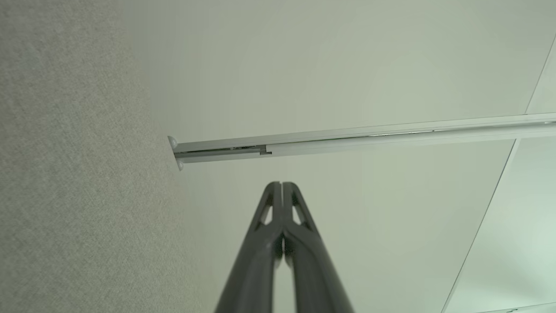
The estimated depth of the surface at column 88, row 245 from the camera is 20.3cm.
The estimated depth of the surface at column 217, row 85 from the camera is 69.2cm.
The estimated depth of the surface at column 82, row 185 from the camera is 20.7cm.
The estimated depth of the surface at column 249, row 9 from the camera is 61.4cm.
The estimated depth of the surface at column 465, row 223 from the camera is 93.9cm.
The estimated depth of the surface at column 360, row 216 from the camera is 90.5cm.
